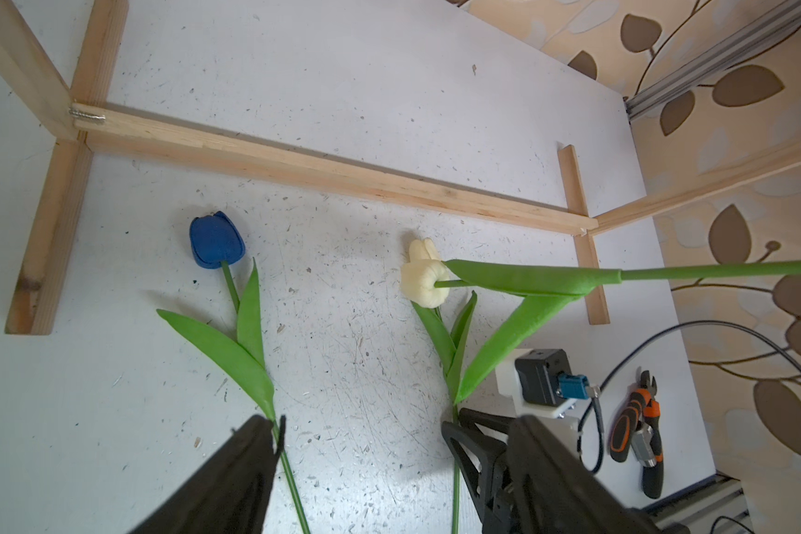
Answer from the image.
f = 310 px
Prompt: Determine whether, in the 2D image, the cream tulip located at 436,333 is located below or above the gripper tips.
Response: Above

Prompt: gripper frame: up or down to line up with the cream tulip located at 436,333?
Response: Down

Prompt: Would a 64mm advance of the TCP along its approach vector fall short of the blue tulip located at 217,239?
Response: Yes

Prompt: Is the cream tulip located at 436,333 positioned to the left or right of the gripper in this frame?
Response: Right

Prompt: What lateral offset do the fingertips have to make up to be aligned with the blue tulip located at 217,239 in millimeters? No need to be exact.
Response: Left 138mm

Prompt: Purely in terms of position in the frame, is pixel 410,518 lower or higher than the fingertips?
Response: Lower

